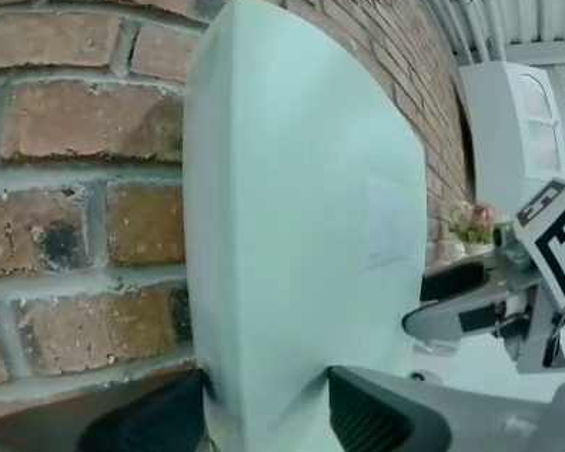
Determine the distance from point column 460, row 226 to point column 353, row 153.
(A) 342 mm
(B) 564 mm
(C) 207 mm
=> (B) 564 mm
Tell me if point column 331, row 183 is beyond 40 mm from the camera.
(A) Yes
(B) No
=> (A) Yes
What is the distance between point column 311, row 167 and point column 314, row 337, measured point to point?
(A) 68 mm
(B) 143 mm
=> (A) 68 mm
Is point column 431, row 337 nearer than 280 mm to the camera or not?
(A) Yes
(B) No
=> (A) Yes
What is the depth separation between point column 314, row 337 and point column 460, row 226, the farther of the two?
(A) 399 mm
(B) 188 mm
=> (A) 399 mm
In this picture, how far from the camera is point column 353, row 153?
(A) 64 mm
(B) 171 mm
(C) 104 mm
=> (C) 104 mm
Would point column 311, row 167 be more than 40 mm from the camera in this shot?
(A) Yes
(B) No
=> (A) Yes
